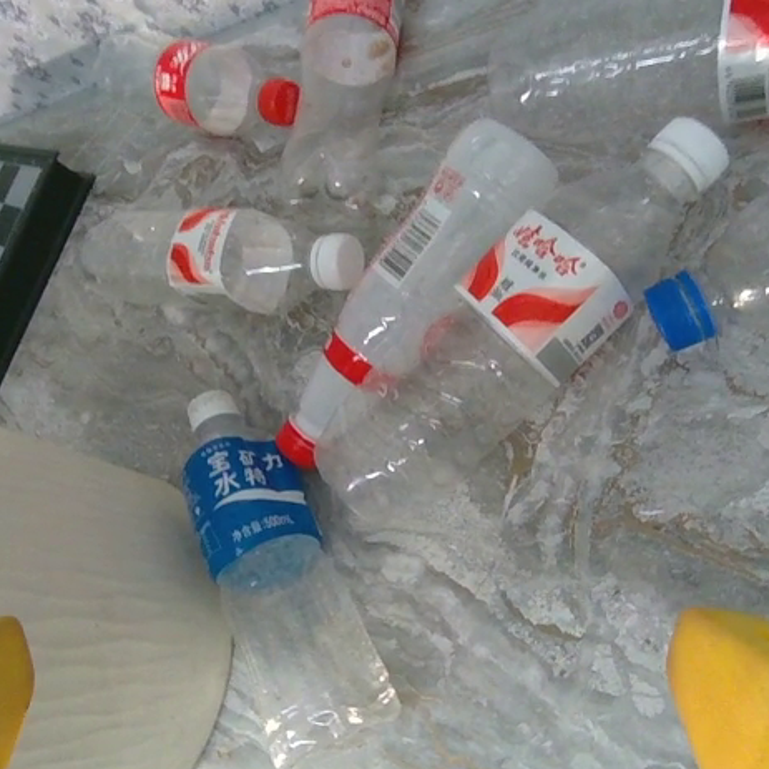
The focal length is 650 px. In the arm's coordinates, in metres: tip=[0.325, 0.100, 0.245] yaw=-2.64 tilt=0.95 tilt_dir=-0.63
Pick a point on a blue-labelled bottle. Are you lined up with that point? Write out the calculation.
Blue-labelled bottle: at (321, 680)
Where the gripper would land if it went straight down: (631, 651)
Error right in the picture ≈ -0.157 m
Error up in the picture ≈ -0.010 m
Picture right, in the arm's axes = (cos(yaw), sin(yaw)) = (cos(-2.64), sin(-2.64)) = (-0.877, -0.481)
Picture up, in the arm's axes = (-sin(yaw), cos(yaw)) = (0.481, -0.877)
Move = error right × picture right + error up × picture up = -0.157 × (-0.877, -0.481) + (-0.010) × (0.481, -0.877) = (0.133, 0.084) m
Target = tip + move = (0.325, 0.100) + (0.133, 0.084) = (0.458, 0.184) m
Length of the move = √(0.133² + 0.084²) = 0.157 m
Lined up (within 0.02 m)? 0.157 ≥ 0.02, so no
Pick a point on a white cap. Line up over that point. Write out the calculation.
White cap: at (686, 142)
Where the gripper would land if it went straight down: (631, 651)
Error right in the picture ≈ 0.067 m
Error up in the picture ≈ 0.201 m
Picture right, in the arm's axes = (cos(yaw), sin(yaw)) = (cos(-2.64), sin(-2.64)) = (-0.877, -0.481)
Picture up, in the arm's axes = (-sin(yaw), cos(yaw)) = (0.481, -0.877)
Move = error right × picture right + error up × picture up = 0.067 × (-0.877, -0.481) + 0.201 × (0.481, -0.877) = (0.038, -0.209) m
Target = tip + move = (0.325, 0.100) + (0.038, -0.209) = (0.363, -0.109) m
Length of the move = √(0.038² + (-0.209)²) = 0.212 m
Lined up before moving (within 0.02 m)? 0.212 ≥ 0.02, so no
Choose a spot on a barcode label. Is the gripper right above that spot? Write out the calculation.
Barcode label: at (421, 228)
Where the gripper would land if it went straight down: (631, 651)
Error right in the picture ≈ -0.053 m
Error up in the picture ≈ 0.197 m
Picture right, in the arm's axes = (cos(yaw), sin(yaw)) = (cos(-2.64), sin(-2.64)) = (-0.877, -0.481)
Picture up, in the arm's axes = (-sin(yaw), cos(yaw)) = (0.481, -0.877)
Move = error right × picture right + error up × picture up = -0.053 × (-0.877, -0.481) + 0.197 × (0.481, -0.877) = (0.141, -0.147) m
Target = tip + move = (0.325, 0.100) + (0.141, -0.147) = (0.466, -0.047) m
Length of the move = √(0.141² + (-0.147)²) = 0.204 m
Lined up (within 0.02 m)? 0.204 ≥ 0.02, so no
